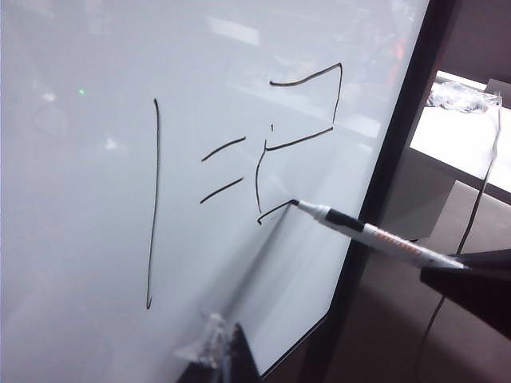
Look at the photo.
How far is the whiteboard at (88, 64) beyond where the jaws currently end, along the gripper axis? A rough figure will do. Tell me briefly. To be level with the whiteboard at (88, 64), the gripper must still advance 0.07 m.
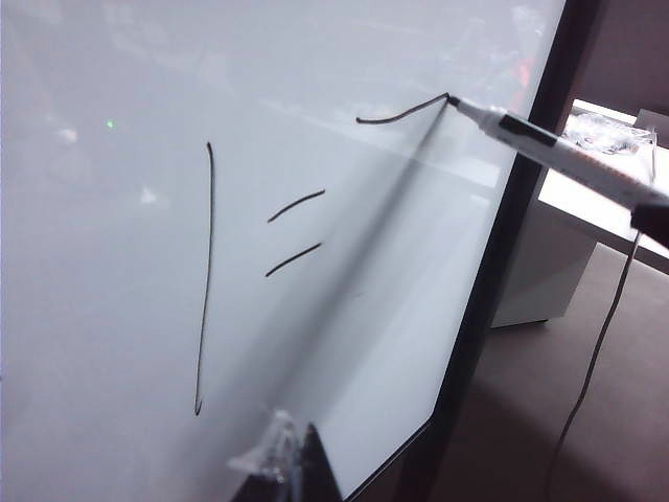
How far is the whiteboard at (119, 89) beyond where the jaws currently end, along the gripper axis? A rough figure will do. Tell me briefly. To be level with the whiteboard at (119, 89), the gripper must still advance 0.07 m.
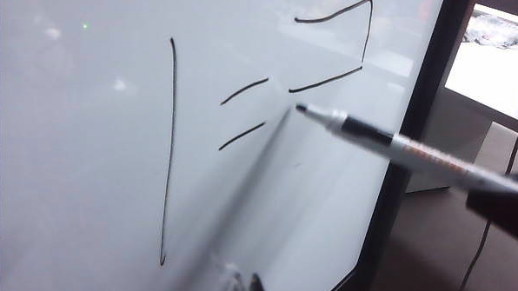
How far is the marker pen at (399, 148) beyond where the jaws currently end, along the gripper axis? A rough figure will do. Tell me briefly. To be level with the marker pen at (399, 148), the gripper must still advance 0.12 m.
